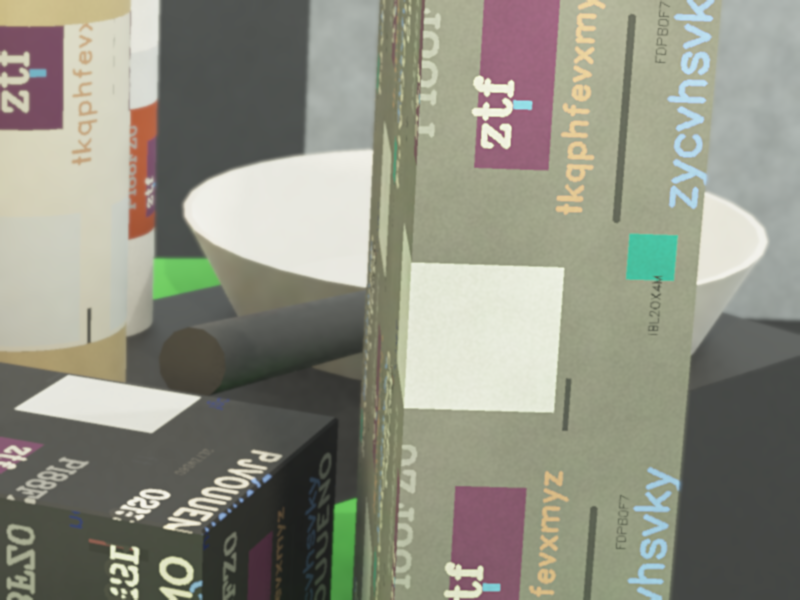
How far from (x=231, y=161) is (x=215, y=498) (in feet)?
7.160

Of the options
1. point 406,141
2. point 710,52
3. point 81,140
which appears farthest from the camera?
point 81,140

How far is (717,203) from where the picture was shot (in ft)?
3.296

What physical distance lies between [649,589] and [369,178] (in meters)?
0.588

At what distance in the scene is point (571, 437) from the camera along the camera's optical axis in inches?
18.72

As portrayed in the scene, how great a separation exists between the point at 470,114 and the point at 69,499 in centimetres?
18.5

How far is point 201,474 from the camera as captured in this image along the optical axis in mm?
607

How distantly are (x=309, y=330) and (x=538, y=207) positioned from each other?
306mm

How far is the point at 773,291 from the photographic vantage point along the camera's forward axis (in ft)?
13.900

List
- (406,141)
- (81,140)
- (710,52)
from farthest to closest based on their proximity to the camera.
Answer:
1. (81,140)
2. (406,141)
3. (710,52)

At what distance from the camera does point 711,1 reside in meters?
0.451

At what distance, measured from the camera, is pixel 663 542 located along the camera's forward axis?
483mm

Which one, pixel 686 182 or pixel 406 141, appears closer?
pixel 686 182

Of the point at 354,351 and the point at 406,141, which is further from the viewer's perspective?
the point at 354,351

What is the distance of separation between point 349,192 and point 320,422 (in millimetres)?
411

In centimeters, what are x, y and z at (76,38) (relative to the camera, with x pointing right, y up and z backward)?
(-10.5, 8.5, -75.4)

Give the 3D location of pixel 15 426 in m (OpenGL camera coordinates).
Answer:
(-0.105, -0.035, -0.635)

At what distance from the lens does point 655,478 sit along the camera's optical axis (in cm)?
47.9

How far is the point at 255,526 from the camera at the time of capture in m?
0.604

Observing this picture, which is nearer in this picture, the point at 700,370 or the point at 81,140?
the point at 81,140

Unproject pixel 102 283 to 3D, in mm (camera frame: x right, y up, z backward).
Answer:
(-101, 6, -788)

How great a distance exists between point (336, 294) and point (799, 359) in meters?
3.245

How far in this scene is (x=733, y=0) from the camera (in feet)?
13.378
